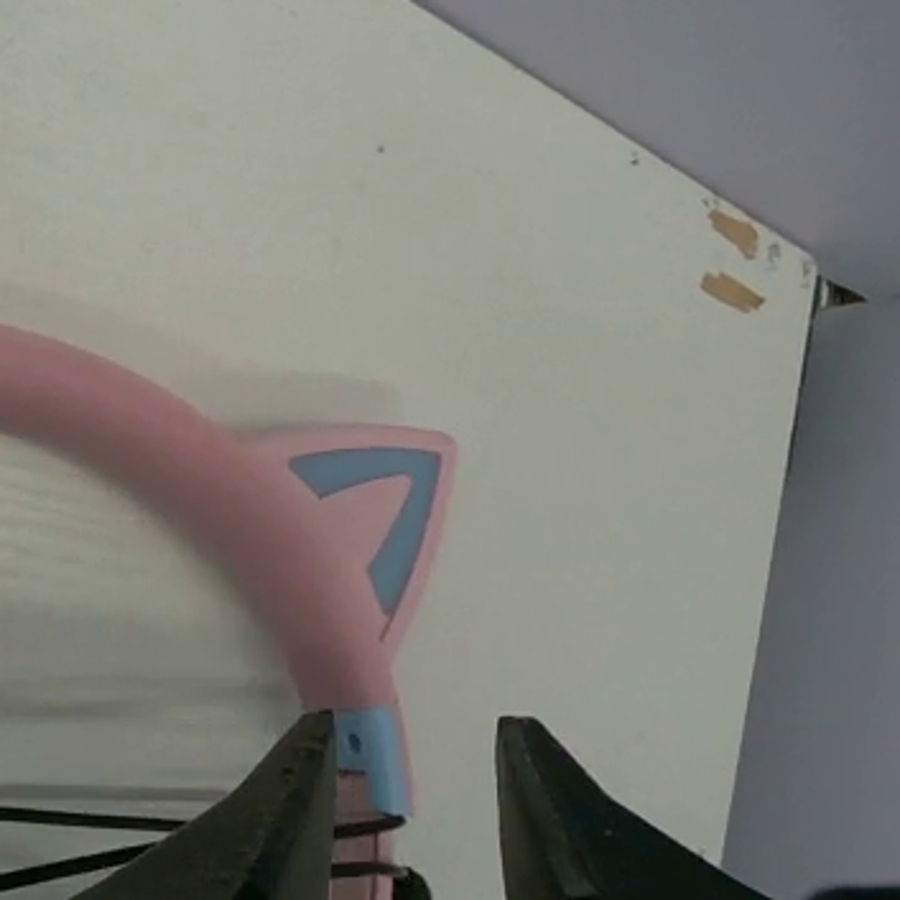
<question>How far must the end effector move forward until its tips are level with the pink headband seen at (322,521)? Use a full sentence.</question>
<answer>Counting only the direction the gripper points, the pink headband seen at (322,521) is ahead of the jaw tips by 5.9 centimeters.</answer>
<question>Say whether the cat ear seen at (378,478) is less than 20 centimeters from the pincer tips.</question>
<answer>yes</answer>
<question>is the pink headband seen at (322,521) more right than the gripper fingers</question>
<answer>no</answer>
